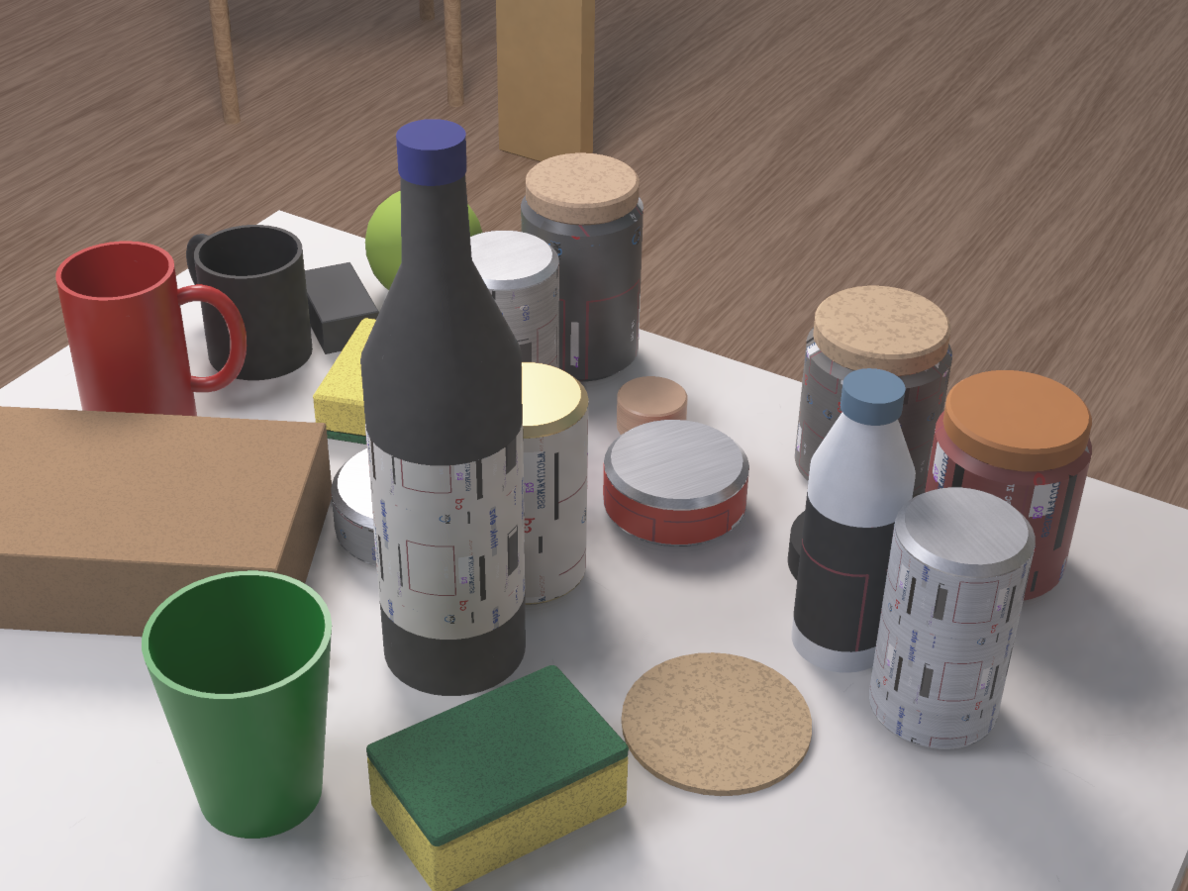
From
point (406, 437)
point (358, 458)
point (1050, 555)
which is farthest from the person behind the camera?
point (358, 458)

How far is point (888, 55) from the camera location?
313.3 cm

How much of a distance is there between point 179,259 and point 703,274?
768 millimetres

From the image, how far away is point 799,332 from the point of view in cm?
237.7

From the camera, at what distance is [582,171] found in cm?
107.5

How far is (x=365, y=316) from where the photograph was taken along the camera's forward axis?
3.731 feet

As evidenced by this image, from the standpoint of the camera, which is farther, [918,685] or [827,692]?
[827,692]

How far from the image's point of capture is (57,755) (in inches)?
33.49

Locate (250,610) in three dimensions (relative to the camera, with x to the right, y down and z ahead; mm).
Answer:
(-163, 78, 812)

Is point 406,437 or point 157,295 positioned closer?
point 406,437

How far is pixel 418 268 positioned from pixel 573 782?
0.812 feet

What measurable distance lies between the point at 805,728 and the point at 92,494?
0.403 m

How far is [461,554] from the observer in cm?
83.2

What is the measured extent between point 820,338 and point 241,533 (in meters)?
0.342

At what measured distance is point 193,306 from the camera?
118.9 centimetres

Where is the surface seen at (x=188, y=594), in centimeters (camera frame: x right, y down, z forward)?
(-18.8, 6.9, 79.4)

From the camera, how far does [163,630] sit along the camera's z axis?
785 mm
